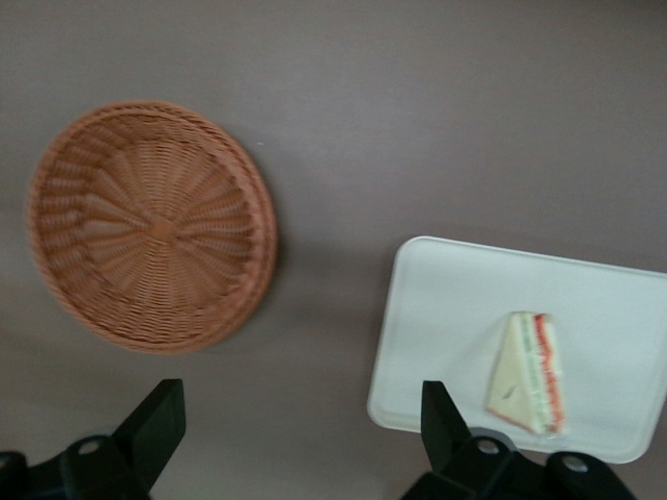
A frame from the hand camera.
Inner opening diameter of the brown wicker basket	27.4 cm
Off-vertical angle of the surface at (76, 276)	32°
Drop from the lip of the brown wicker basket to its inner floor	4.7 cm
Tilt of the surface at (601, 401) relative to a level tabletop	0°
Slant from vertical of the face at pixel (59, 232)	33°
